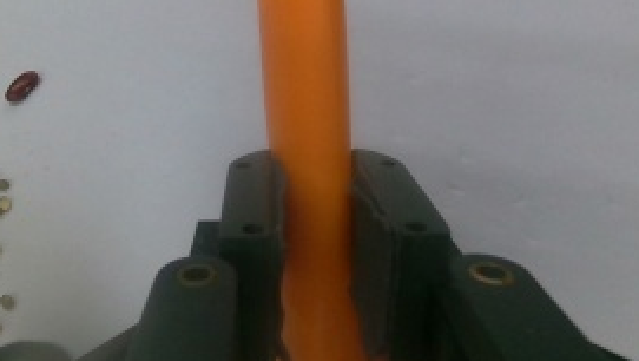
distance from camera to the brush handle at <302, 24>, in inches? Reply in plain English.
The camera sees the brush handle at <302, 24> at a depth of 3.5 in.
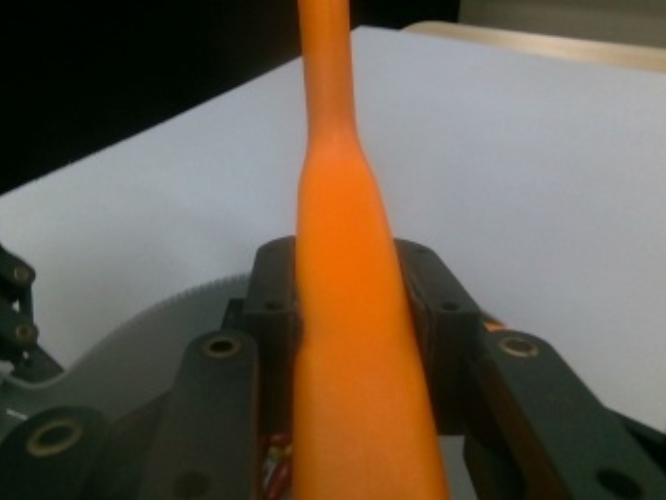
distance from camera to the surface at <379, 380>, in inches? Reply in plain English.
The camera sees the surface at <379, 380> at a depth of 3.0 in.
